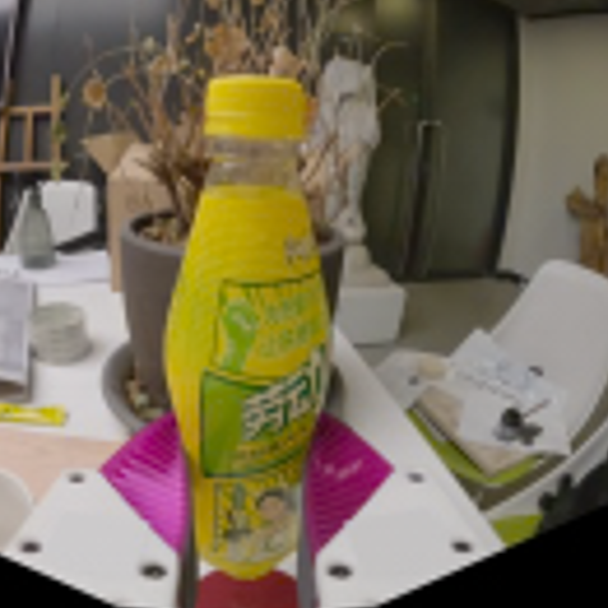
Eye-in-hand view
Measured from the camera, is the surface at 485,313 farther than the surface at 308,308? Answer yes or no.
Yes.

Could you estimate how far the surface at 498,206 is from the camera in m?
3.45

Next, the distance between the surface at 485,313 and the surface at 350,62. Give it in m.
2.02

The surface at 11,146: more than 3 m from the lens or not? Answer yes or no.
No.

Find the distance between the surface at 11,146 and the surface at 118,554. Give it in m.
2.60

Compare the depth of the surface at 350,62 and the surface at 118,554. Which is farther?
surface at 350,62

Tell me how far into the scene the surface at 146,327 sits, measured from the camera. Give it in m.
0.34

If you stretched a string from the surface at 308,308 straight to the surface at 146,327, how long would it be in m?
0.28

